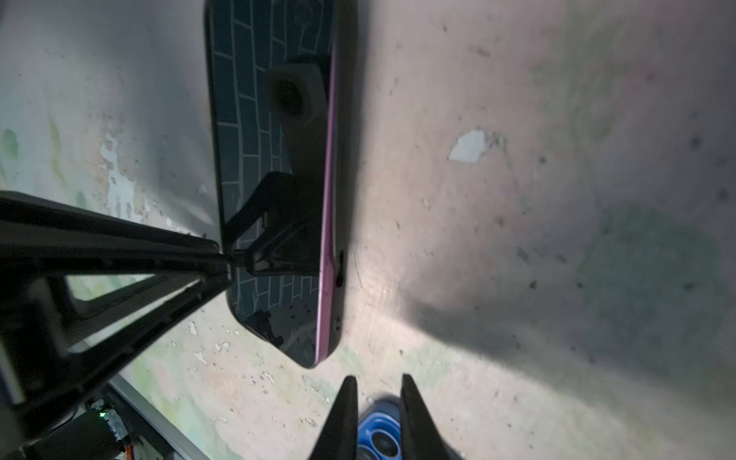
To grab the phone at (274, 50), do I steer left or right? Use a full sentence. Relative to my fingers, the phone at (274, 50) is on my left.
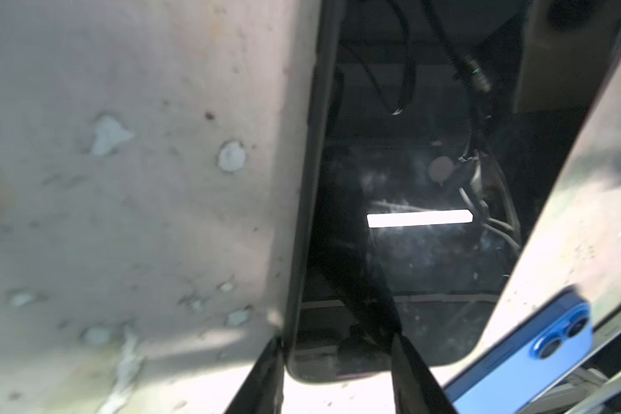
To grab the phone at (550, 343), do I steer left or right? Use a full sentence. Relative to my fingers, the phone at (550, 343) is on my right.
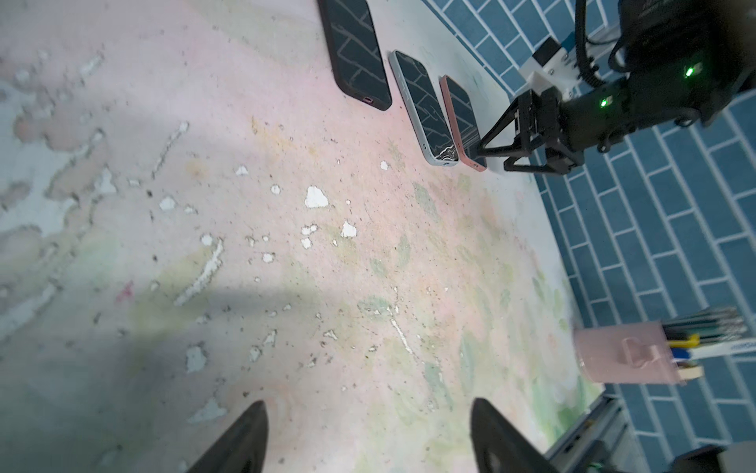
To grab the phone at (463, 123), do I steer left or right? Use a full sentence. Relative to my fingers, the phone at (463, 123) is on my right.
